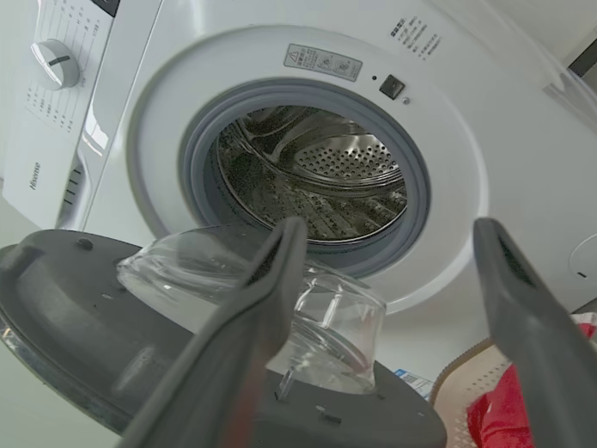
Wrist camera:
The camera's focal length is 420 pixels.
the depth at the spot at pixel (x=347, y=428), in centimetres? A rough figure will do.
Looks like 29 centimetres.
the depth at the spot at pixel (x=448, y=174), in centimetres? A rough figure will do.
Looks like 52 centimetres.
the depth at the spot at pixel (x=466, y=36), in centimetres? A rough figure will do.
Looks like 39 centimetres.
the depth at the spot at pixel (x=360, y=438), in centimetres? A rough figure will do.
Looks like 29 centimetres.
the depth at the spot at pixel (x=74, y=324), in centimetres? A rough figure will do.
Looks like 31 centimetres.
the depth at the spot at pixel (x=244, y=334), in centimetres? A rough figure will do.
Looks like 9 centimetres.
